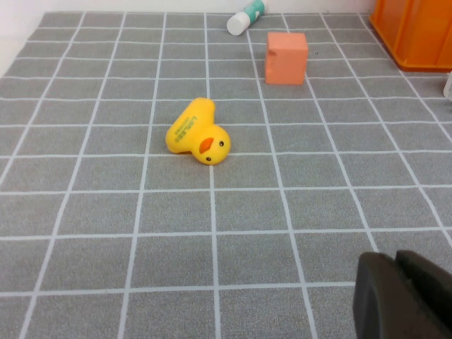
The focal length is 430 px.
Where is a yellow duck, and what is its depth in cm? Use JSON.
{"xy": [193, 133], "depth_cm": 30.7}
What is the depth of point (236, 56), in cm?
45.7
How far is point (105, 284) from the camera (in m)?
0.243
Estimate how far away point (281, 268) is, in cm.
25.2
